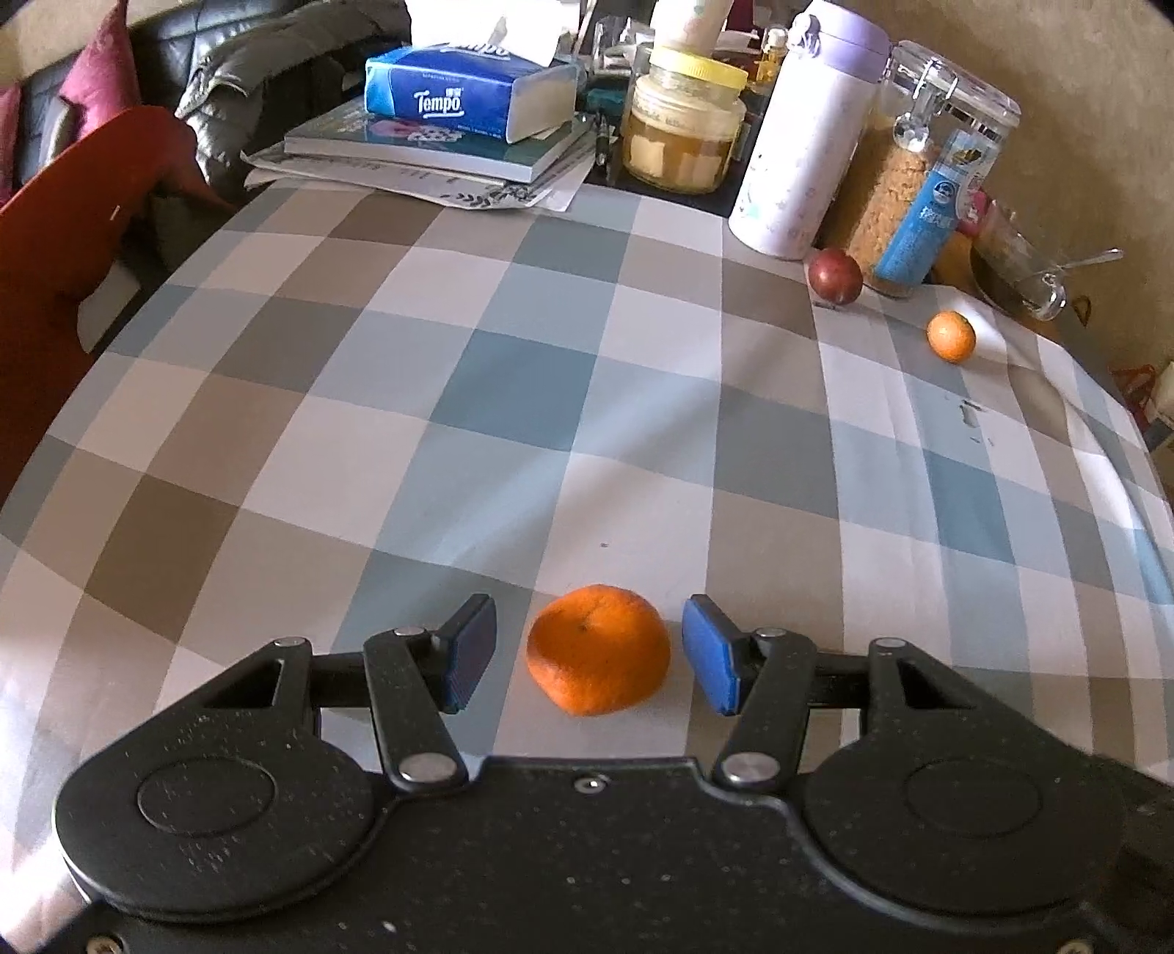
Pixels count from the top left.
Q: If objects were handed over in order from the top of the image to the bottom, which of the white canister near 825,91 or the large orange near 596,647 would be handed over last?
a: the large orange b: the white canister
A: a
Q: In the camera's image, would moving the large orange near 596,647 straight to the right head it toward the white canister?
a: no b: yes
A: b
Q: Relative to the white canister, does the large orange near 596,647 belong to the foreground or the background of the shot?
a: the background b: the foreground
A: b
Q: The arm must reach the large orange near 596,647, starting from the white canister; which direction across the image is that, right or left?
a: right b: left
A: b
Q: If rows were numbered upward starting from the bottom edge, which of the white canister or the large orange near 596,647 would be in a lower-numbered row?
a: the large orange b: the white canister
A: a
